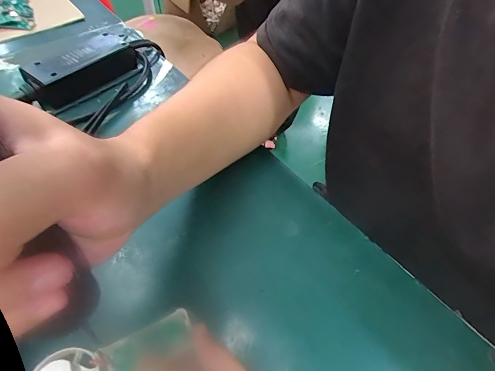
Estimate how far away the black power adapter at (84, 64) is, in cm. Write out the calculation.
Endpoints: (17, 99), (129, 43)
Physical size ≈ 14.6 cm
Size in pixels = √((129 − 17)² + (99 − 43)²) = 125 px
Focal length ≈ 320 px
Depth = focal length × physical size / size in pixels = 320 × 14.6 / 125 = 37.4 cm
